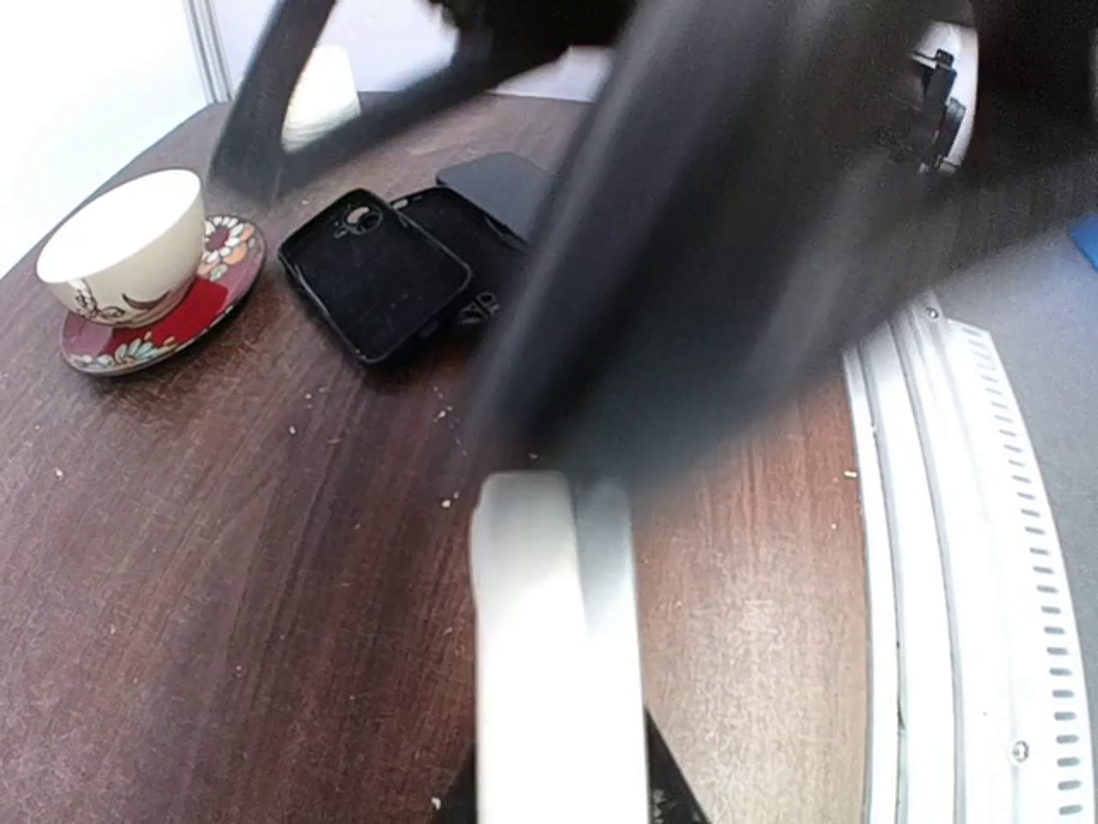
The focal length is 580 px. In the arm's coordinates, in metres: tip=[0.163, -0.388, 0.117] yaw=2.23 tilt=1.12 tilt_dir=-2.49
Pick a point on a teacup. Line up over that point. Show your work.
Teacup: at (120, 261)
Going straight down, the gripper lands at: (570, 728)
Error right in the picture ≈ -0.239 m
Error up in the picture ≈ 0.198 m
Picture right, in the arm's axes = (cos(yaw), sin(yaw)) = (cos(2.23), sin(2.23)) = (-0.612, 0.790)
Picture up, in the arm's axes = (-sin(yaw), cos(yaw)) = (-0.790, -0.612)
Move = error right × picture right + error up × picture up = -0.239 × (-0.612, 0.790) + 0.198 × (-0.790, -0.612) = (-0.010, -0.310) m
Goal = tip + move = (0.163, -0.388) + (-0.010, -0.310) = (0.153, -0.698) m
Length of the move = √((-0.010)² + (-0.310)²) = 0.310 m
Lined up already (within 0.02 m)? 0.310 ≥ 0.02, so no
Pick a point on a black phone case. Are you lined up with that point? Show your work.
Black phone case: at (380, 278)
Going straight down, the gripper lands at: (570, 728)
Error right in the picture ≈ -0.109 m
Error up in the picture ≈ 0.245 m
Picture right, in the arm's axes = (cos(yaw), sin(yaw)) = (cos(2.23), sin(2.23)) = (-0.612, 0.790)
Picture up, in the arm's axes = (-sin(yaw), cos(yaw)) = (-0.790, -0.612)
Move = error right × picture right + error up × picture up = -0.109 × (-0.612, 0.790) + 0.245 × (-0.790, -0.612) = (-0.127, -0.236) m
Goal = tip + move = (0.163, -0.388) + (-0.127, -0.236) = (0.036, -0.624) m
Length of the move = √((-0.127)² + (-0.236)²) = 0.268 m
Lined up (within 0.02 m)? 0.268 ≥ 0.02, so no
